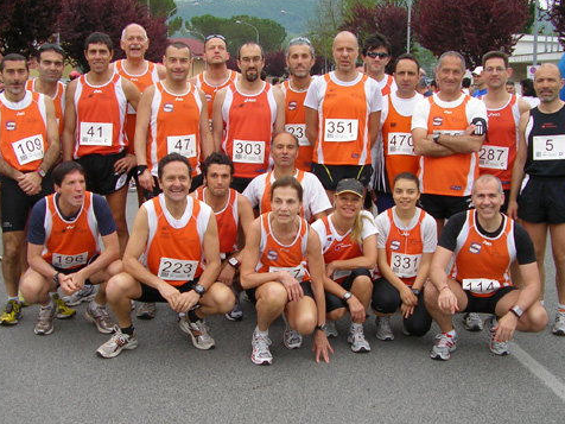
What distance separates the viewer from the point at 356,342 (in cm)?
447

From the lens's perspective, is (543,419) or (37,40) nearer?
(543,419)

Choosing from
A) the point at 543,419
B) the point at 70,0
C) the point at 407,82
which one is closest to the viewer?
the point at 543,419

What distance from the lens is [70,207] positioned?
185 inches

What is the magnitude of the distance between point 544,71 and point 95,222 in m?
3.79

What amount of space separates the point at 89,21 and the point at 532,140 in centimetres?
2718

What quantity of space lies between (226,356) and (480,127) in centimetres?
271

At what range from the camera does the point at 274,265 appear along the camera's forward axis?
4535 mm

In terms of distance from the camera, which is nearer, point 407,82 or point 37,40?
point 407,82

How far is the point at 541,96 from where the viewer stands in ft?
15.8

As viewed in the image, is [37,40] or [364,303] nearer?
[364,303]

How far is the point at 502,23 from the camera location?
25655 mm

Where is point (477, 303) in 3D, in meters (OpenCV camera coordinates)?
(1.46, 0.68, 4.46)

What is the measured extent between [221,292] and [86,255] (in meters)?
1.22

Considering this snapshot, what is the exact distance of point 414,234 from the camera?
4747 millimetres

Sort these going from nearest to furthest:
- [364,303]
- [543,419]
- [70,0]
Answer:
1. [543,419]
2. [364,303]
3. [70,0]

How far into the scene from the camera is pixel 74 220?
4.72m

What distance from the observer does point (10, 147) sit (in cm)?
507

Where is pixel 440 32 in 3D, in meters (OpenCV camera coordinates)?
(7.20, -8.14, 27.37)

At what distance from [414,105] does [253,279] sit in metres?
2.24

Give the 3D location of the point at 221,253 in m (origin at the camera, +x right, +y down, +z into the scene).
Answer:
(-0.52, 0.35, 5.05)

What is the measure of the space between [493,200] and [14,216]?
152 inches

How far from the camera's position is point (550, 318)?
5.12 meters
